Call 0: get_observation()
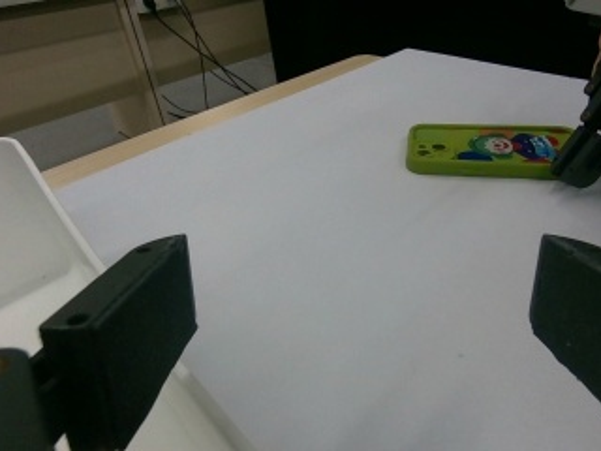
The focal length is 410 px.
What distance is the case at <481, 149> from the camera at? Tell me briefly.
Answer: Roughly 35 centimeters from the viewpoint.
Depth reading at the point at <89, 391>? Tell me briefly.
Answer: Depth: 6 centimeters.
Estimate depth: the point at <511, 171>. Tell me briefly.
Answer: Roughly 32 centimeters from the viewpoint.
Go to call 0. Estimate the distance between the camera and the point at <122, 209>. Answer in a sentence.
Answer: I'd estimate 34 centimeters.
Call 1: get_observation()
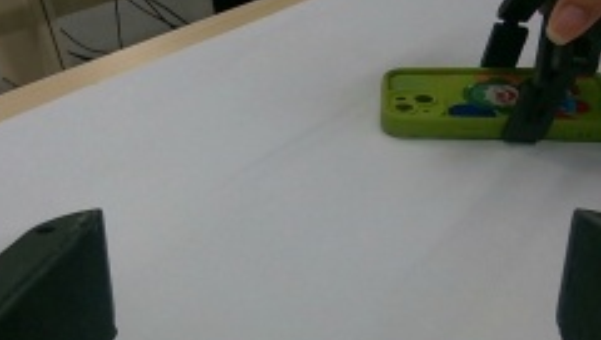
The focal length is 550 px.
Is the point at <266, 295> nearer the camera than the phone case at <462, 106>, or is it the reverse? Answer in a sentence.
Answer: The point at <266, 295> sits closer.
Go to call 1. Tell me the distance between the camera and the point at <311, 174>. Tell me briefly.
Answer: Roughly 32 centimeters from the viewpoint.
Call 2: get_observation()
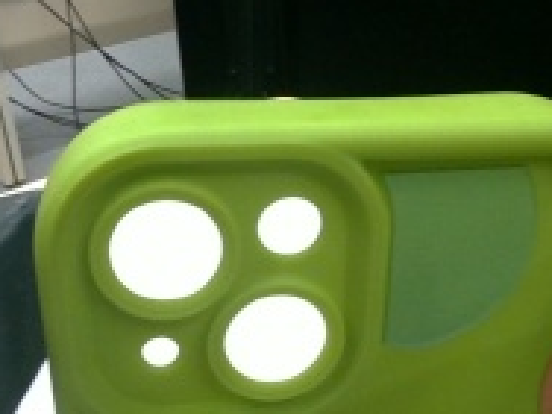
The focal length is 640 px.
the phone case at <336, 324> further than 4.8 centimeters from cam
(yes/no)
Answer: yes
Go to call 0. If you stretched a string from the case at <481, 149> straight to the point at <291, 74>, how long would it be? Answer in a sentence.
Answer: It's about 126 centimeters.
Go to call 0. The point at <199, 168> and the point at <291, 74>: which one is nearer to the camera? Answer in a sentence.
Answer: The point at <199, 168> is nearer.
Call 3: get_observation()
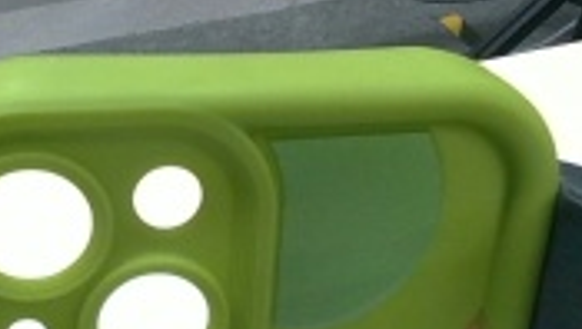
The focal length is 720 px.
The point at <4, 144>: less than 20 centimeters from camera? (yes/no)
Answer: yes
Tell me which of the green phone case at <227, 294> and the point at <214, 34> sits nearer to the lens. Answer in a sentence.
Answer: The green phone case at <227, 294> is the nearer one.
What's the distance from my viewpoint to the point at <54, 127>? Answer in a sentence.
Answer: The depth is 7 centimeters.
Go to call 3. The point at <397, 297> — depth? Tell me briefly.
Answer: Roughly 9 centimeters.
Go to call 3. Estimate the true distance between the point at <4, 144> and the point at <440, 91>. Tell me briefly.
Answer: Around 5 centimeters.
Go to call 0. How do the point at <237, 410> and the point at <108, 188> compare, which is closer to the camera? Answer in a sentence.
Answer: It's the point at <237, 410>.
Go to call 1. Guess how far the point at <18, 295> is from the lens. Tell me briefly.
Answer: Estimated at 7 centimeters.
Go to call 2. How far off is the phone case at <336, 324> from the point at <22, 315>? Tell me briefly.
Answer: approx 4 centimeters
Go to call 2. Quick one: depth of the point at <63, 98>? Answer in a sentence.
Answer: The point at <63, 98> sits about 215 centimeters away.
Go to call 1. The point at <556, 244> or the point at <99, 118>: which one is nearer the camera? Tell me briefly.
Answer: The point at <556, 244>, it seems.
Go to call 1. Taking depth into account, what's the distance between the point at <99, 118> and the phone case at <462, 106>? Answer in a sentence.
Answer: I get 25 centimeters.
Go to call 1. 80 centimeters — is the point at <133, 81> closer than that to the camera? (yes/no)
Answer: yes
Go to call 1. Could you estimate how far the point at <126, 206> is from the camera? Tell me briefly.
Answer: Close to 30 centimeters.
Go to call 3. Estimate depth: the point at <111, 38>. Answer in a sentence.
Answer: I'd say 156 centimeters.
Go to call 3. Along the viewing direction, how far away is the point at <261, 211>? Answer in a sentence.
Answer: It's roughly 8 centimeters from the lens.
